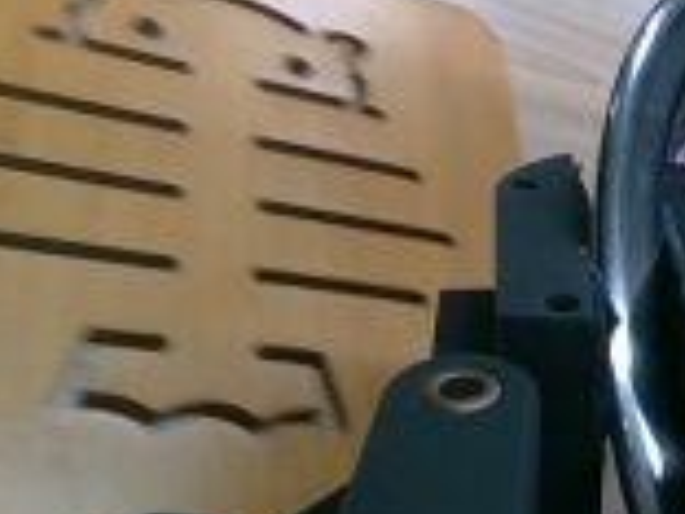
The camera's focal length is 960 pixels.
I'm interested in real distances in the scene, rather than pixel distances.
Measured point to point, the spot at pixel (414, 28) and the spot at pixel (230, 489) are 122 mm apart.
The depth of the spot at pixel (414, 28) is 231 mm.
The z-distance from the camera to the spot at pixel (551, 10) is 263 mm.
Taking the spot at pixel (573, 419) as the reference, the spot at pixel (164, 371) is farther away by 84 mm.
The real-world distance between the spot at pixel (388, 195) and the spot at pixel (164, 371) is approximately 61 mm.
